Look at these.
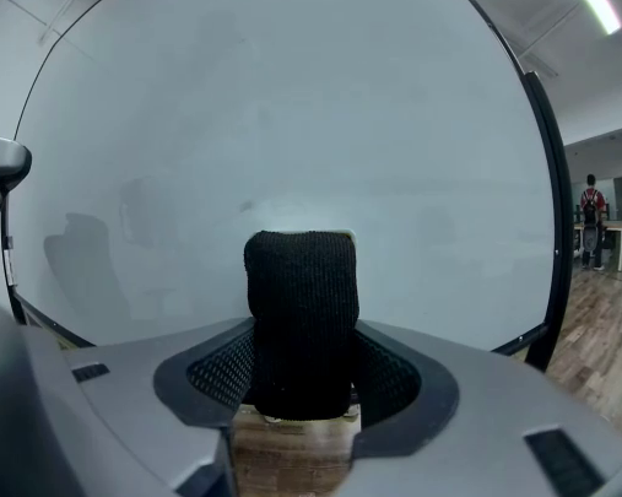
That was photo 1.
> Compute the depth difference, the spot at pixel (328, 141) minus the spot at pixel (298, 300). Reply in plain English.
Estimated 3.8 centimeters.
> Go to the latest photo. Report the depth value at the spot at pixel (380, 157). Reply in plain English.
The depth is 12.2 centimeters.
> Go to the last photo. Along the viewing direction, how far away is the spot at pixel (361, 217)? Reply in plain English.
It's about 12.8 centimeters away.
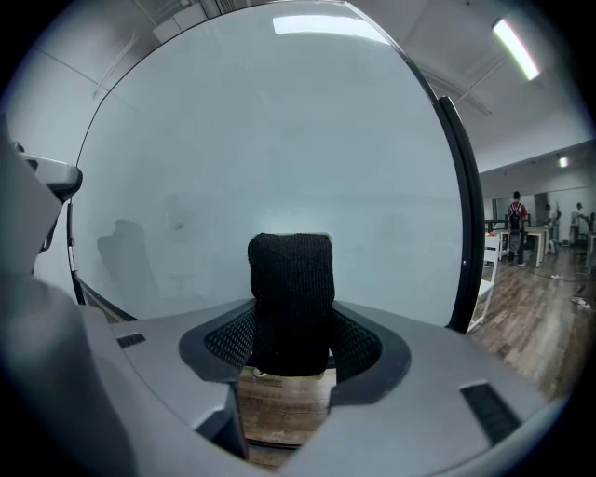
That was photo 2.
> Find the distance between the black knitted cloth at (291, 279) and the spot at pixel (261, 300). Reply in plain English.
That's roughly 2.5 centimeters.
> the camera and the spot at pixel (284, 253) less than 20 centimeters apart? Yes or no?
Yes
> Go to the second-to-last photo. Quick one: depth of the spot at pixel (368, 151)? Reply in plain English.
Close to 12.1 centimeters.
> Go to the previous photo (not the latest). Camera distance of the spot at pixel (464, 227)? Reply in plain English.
Looks like 12.7 centimeters.
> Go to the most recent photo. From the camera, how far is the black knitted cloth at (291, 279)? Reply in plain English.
Estimated at 8.3 centimeters.
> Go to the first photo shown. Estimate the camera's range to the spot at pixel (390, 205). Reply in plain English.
Somewhere near 12.4 centimeters.
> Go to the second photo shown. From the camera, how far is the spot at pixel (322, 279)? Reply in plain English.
It's about 8.6 centimeters away.
